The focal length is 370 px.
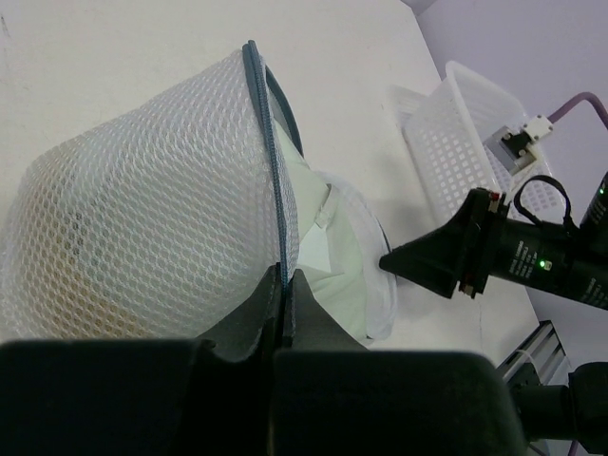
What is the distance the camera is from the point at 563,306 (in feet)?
2.285

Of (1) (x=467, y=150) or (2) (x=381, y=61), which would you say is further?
(2) (x=381, y=61)

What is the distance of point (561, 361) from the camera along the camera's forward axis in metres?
0.679

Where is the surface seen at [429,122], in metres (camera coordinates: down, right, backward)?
(-0.149, 0.174, -0.507)

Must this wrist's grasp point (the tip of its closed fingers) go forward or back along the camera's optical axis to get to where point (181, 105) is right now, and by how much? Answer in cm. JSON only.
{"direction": "forward", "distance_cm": 2.0}

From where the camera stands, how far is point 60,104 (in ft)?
0.785

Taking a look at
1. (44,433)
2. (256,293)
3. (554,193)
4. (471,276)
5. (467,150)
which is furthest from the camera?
(554,193)

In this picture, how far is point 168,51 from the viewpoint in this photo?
31.3cm

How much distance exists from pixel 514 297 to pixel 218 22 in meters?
0.617

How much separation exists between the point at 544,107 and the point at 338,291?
698mm

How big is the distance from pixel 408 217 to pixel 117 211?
0.390 meters

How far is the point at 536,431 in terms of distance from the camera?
0.456 m

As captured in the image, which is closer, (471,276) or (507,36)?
(471,276)

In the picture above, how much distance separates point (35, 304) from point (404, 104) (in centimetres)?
57.0

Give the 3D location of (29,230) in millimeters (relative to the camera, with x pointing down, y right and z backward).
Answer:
(0, -120, -162)

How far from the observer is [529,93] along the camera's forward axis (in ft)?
2.300

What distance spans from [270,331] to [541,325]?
0.775m

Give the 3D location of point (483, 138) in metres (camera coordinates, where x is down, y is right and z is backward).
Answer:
(-0.183, 0.359, -0.734)

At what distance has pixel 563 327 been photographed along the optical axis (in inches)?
27.54

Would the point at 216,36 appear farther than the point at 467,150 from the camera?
No

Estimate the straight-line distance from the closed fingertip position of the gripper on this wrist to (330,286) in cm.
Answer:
5.5

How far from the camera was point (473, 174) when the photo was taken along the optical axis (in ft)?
1.516

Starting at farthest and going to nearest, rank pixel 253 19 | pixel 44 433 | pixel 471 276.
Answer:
pixel 253 19 → pixel 471 276 → pixel 44 433

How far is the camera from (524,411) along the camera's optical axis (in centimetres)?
46.4

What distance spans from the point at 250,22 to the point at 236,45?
0.162 feet

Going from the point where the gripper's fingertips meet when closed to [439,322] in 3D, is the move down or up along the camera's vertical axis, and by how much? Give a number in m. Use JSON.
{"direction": "down", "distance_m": 0.095}

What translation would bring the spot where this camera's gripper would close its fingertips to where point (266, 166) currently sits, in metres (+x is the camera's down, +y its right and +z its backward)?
(-0.045, -0.009, -0.009)
